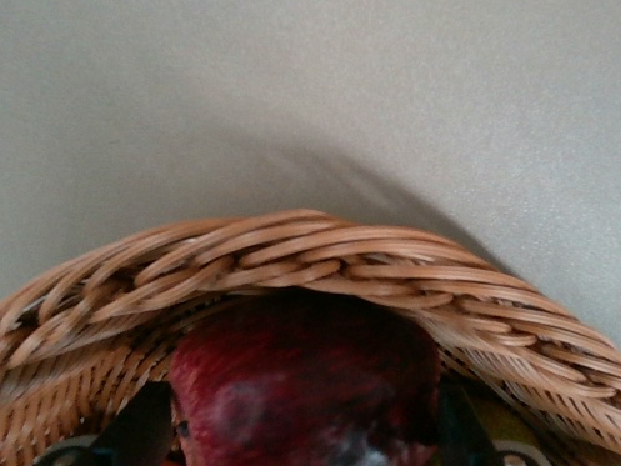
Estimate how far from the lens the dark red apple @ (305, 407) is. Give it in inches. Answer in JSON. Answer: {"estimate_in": 4.9}
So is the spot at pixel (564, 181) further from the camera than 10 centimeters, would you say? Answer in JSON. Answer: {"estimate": true}
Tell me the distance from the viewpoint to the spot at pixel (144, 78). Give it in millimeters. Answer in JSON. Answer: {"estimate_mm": 166}
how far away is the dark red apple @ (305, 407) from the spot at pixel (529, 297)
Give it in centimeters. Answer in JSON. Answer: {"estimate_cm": 6.3}
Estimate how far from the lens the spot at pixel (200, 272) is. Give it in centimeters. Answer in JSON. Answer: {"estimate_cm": 11.3}
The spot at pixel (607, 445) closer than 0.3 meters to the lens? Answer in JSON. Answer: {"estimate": true}
